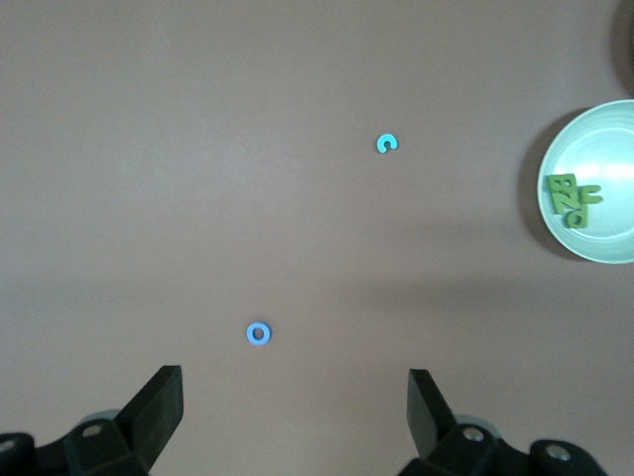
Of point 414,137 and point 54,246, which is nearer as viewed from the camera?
point 414,137

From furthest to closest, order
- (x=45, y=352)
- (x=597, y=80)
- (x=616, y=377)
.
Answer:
(x=45, y=352) → (x=616, y=377) → (x=597, y=80)

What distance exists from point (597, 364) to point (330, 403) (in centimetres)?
37.0

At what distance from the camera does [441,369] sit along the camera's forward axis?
532 mm

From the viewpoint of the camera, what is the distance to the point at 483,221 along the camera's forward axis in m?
0.505

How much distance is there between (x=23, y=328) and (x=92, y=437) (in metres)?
0.597

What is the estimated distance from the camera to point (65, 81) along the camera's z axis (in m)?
0.511

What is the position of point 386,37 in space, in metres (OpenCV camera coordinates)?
(0.084, -0.260, 0.483)

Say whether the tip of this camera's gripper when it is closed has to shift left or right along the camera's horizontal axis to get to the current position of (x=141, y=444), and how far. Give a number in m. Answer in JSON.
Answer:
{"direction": "left", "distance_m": 0.045}

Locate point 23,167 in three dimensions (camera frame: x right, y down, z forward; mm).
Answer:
(-412, -104, 529)

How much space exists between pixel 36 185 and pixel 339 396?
0.517 meters

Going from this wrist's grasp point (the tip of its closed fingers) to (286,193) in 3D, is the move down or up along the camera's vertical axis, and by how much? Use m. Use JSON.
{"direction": "up", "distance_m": 0.127}

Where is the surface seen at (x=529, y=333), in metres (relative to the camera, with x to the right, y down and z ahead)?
(0.285, 0.124, 0.519)

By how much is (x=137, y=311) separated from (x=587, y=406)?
64.5 centimetres

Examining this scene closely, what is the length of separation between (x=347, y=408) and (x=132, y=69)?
0.549 metres

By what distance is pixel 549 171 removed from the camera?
0.482m

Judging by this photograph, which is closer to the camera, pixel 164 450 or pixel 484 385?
pixel 484 385

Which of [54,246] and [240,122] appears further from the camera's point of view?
[54,246]

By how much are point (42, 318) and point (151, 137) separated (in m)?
0.312

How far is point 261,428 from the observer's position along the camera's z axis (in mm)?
558

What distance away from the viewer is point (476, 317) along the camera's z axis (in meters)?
0.520

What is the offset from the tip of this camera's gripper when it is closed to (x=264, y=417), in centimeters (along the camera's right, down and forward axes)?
(-7.1, 19.3, 39.1)

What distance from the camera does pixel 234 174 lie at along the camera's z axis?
1.691ft

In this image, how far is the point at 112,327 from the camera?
1.809 feet

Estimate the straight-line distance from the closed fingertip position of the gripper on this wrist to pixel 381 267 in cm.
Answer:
36.9

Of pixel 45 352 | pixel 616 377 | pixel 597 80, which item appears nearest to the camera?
pixel 597 80

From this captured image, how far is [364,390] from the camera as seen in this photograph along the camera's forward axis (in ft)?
1.777
